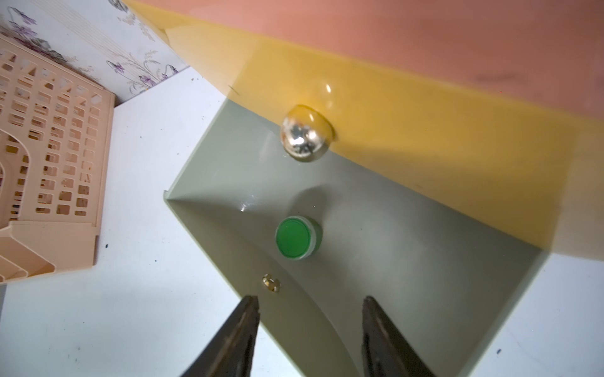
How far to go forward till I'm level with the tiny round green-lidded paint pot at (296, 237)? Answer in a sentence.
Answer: Ignoring sideways offset, the tiny round green-lidded paint pot at (296, 237) is ahead of the fingertips along the tool axis by 7.7 cm.
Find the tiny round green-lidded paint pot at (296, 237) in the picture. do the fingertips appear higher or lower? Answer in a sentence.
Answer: The fingertips are lower in the picture.
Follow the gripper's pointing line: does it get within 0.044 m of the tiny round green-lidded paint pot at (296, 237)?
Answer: Yes
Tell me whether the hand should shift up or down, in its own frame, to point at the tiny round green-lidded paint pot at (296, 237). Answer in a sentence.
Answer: To aim directly at the tiny round green-lidded paint pot at (296, 237), the end effector must shift, in its own frame, down.
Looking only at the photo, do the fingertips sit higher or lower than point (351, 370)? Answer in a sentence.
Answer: The fingertips are higher in the photo.
